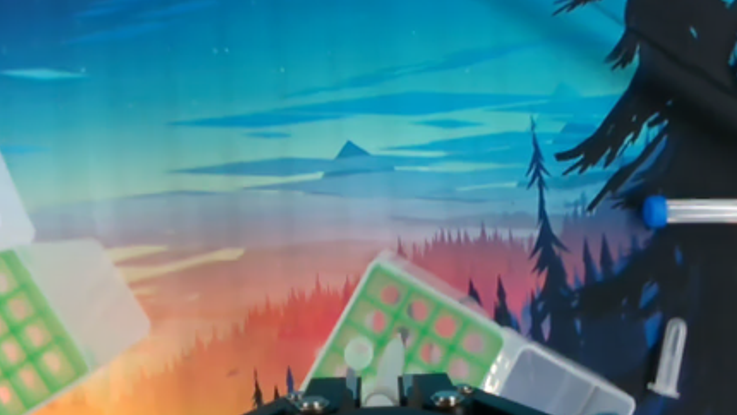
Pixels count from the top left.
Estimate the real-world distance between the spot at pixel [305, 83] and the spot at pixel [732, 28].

around 310 millimetres

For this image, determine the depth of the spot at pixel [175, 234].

around 572 millimetres

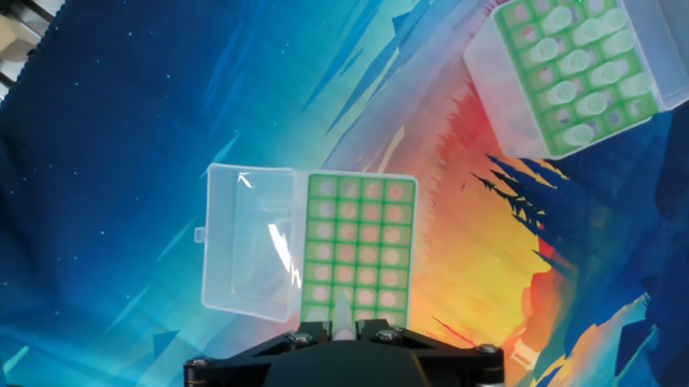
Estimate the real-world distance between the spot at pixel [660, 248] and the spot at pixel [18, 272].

around 668 millimetres

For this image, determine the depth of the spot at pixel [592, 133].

around 360 millimetres

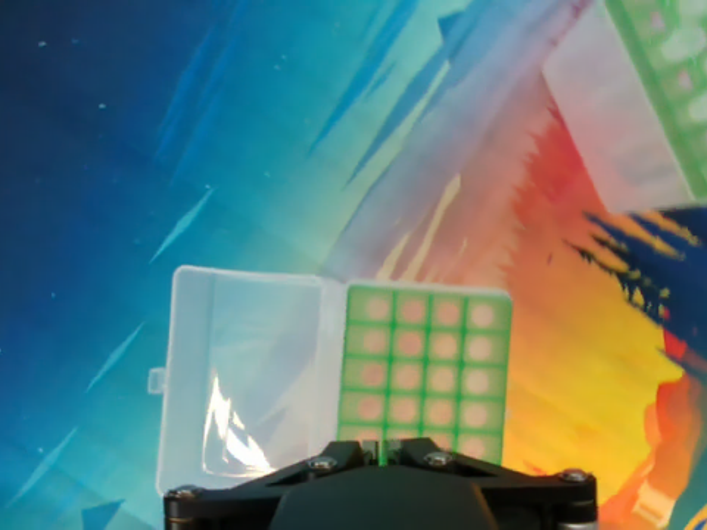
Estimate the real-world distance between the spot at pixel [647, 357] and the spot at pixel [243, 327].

around 286 millimetres

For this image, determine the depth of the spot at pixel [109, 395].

around 464 millimetres

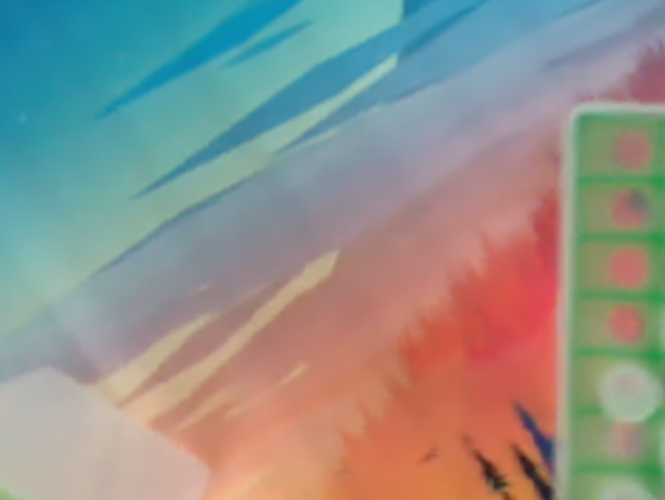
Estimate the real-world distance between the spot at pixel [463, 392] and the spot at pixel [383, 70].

around 131 millimetres

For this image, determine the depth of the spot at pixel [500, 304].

around 505 millimetres

